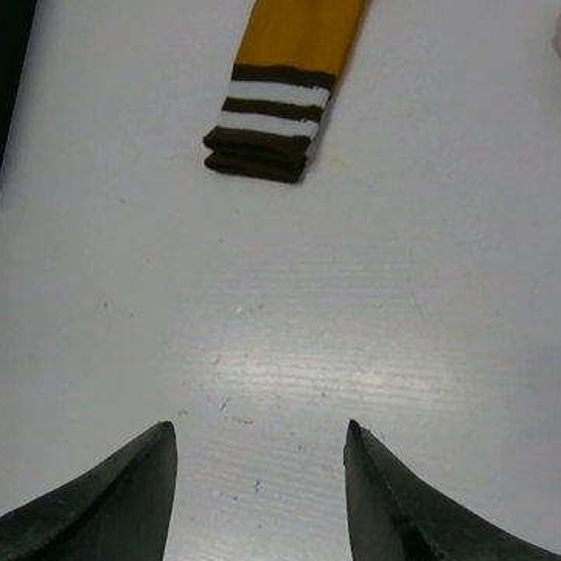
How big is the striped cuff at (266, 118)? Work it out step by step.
Physical size ≈ 7.0 cm
Edge pixels: (247, 176), (283, 67)
Apparent size = √((283 − 247)² + (176 − 67)²) = 115 px
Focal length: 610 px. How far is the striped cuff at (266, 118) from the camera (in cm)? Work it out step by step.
Distance = focal length × physical size / apparent size = 610 × 7.0 / 115 = 37.1 cm
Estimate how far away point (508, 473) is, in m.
0.282
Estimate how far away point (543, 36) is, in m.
0.310
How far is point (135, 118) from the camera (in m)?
0.438
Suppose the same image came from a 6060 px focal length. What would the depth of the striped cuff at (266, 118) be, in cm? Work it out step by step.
Distance = focal length × physical size / apparent size = 6060 × 7.0 / 115 = 368.9 cm
